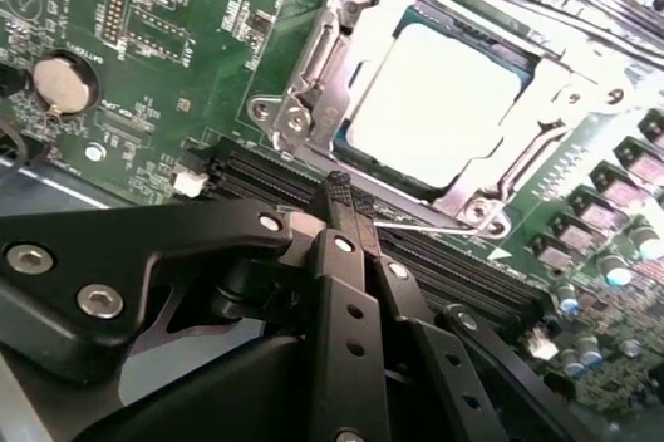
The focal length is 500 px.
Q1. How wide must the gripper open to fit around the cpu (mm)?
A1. 42 millimeters

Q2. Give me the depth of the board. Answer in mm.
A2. 163 millimeters

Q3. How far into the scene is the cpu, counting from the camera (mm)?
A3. 149 millimeters

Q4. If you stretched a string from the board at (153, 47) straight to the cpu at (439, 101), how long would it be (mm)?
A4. 94 millimeters

